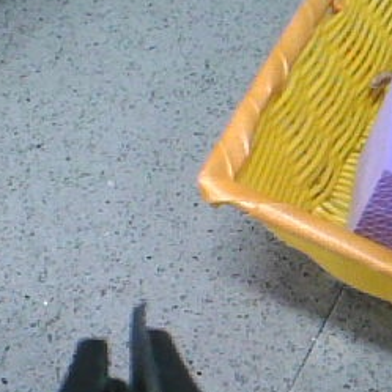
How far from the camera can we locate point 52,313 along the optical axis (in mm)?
337

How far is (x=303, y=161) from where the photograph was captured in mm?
348

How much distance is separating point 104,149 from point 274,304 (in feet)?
0.389

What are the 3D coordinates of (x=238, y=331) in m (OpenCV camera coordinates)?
(0.018, 0.058, 0.338)

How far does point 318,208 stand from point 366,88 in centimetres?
7.6

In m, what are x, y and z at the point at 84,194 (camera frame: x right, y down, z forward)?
(-0.055, -0.001, 0.377)

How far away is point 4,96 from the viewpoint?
41.3 centimetres

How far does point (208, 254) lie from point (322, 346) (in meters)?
0.064

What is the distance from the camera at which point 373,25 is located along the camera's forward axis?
0.409 metres

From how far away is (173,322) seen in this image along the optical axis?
339 millimetres

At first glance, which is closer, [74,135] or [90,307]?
[90,307]

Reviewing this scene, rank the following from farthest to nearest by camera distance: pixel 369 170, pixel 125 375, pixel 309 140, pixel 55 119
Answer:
pixel 55 119
pixel 309 140
pixel 369 170
pixel 125 375

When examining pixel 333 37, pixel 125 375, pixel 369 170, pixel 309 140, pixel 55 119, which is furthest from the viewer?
pixel 55 119

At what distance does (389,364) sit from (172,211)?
117 mm

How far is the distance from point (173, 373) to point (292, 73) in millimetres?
259

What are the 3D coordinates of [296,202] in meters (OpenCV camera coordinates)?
(0.043, 0.003, 0.343)

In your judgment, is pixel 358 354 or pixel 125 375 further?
pixel 358 354

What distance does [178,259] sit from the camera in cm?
35.8

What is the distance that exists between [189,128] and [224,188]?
12.5 centimetres

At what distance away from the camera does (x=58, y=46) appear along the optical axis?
0.438 meters

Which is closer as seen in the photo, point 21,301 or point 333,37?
point 21,301

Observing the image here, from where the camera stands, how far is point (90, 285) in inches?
13.64

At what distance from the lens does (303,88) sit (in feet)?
1.145
